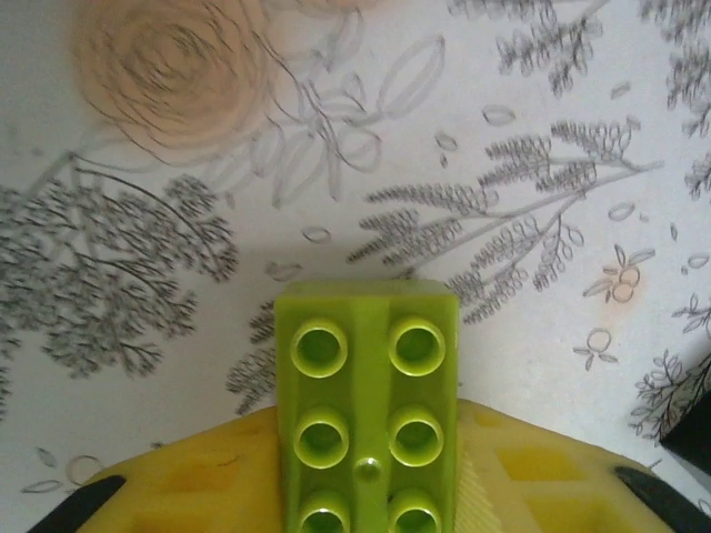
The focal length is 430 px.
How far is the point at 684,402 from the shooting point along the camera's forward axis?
0.11 meters

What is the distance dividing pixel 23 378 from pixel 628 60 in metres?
0.15

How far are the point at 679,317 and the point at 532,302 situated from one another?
0.04 metres

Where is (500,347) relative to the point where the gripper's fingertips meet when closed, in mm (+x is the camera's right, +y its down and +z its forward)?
(31, -16, 6)

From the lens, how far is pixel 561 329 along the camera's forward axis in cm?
10.1

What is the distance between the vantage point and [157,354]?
0.09 m

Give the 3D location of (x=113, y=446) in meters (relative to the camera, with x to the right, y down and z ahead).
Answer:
(-0.054, 0.039, 0.094)

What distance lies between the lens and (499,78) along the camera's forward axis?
9.4 cm

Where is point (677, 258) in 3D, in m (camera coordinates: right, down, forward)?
(0.076, -0.002, 0.102)

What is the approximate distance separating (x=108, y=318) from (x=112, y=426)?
24 mm

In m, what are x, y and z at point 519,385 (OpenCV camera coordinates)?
(0.038, 0.028, 0.101)

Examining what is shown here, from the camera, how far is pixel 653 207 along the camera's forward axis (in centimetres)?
10.1

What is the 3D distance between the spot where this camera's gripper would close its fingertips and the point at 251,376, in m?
0.03

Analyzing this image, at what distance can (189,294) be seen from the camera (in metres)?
0.09

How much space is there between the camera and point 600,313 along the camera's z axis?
0.334 feet

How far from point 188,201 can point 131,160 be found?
14 mm

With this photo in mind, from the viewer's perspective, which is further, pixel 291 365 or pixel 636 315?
pixel 636 315

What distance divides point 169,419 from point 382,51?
0.301 feet

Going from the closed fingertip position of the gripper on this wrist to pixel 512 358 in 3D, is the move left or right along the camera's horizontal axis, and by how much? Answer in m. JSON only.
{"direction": "right", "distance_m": 0.034}

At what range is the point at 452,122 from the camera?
9.4 centimetres

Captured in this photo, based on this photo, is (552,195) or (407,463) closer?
(407,463)

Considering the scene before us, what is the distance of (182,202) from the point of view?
0.296 feet
